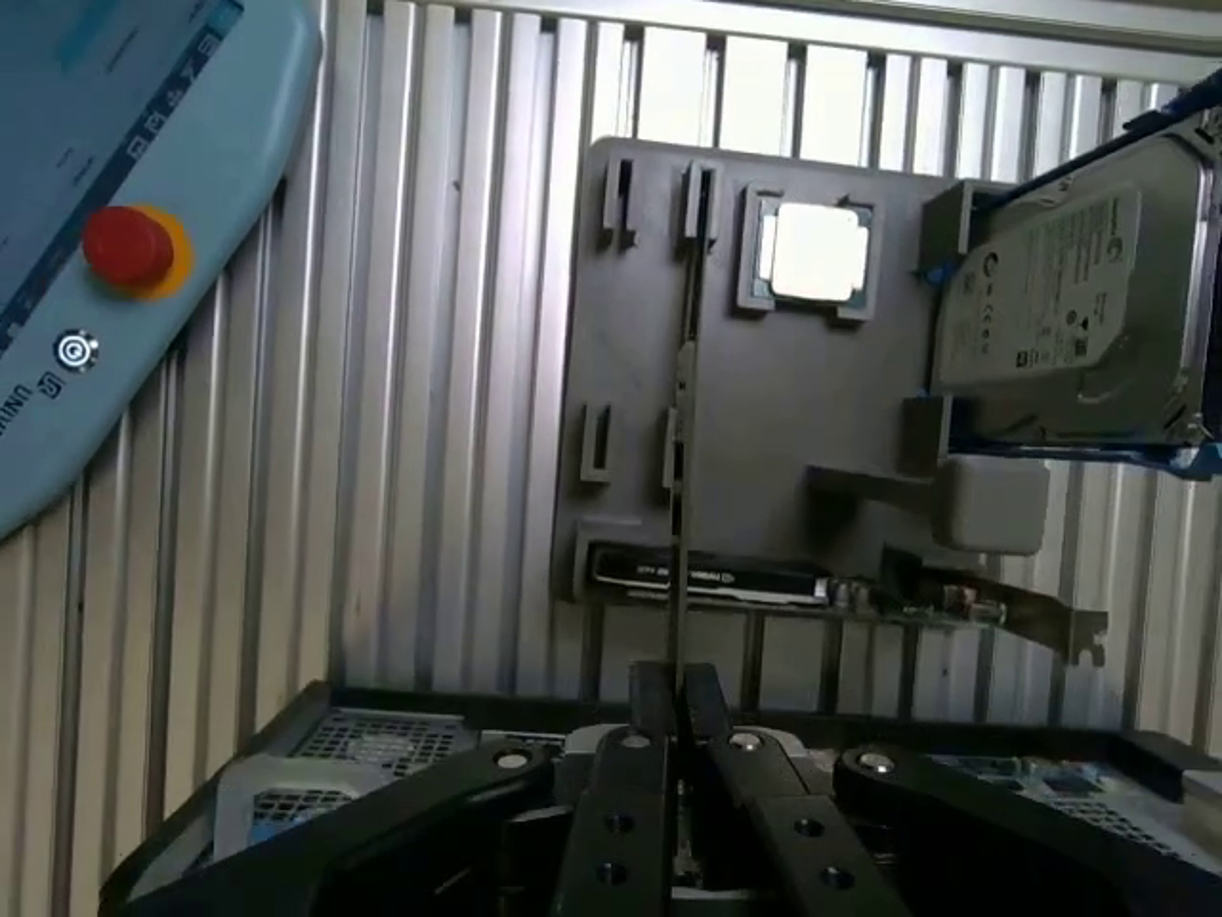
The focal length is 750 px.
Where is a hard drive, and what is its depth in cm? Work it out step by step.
Pixel: (1079, 339)
Edge pixels: (1075, 165), (1075, 444)
Size in pixels = 444 - 165 = 279 px
True size ~ 10.1 cm
Depth = focal length * true size / size in pixels = 750 * 10.1 / 279 = 27.2 cm
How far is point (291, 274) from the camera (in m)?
0.345
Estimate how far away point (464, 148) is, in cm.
35.0
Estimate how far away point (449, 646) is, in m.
0.354
